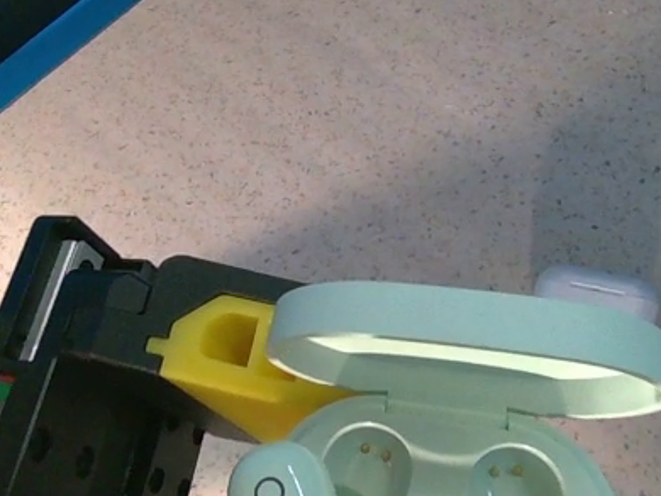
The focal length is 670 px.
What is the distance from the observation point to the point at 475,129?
443 millimetres

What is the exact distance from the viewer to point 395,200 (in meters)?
0.43

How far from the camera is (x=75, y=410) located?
0.430 ft

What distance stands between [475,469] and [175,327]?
6.1 centimetres

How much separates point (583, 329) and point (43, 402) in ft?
0.32

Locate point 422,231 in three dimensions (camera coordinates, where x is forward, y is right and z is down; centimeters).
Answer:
(41.0, 5.5, -1.0)

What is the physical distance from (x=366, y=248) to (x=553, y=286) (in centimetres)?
11.2

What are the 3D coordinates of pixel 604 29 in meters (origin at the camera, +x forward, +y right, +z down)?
(0.464, 0.180, -0.144)

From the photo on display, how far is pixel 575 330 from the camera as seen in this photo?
0.291ft

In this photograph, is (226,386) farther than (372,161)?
No

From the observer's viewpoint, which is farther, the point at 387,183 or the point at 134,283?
the point at 387,183

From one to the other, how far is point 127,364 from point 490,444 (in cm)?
6.8

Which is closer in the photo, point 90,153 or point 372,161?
point 372,161

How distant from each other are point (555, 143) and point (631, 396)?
1.118 ft

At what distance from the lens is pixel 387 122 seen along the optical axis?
461 millimetres

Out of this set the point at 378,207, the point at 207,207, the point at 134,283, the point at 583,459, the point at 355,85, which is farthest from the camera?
the point at 355,85

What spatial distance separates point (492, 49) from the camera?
47.6 cm

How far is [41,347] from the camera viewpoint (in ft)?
0.42

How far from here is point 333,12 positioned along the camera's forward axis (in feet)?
1.74

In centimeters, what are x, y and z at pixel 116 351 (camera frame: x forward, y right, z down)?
(12.6, -4.2, 2.0)

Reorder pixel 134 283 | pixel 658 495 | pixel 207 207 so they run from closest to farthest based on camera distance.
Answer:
pixel 134 283, pixel 658 495, pixel 207 207

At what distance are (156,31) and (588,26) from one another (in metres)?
0.34

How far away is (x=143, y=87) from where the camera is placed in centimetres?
53.6
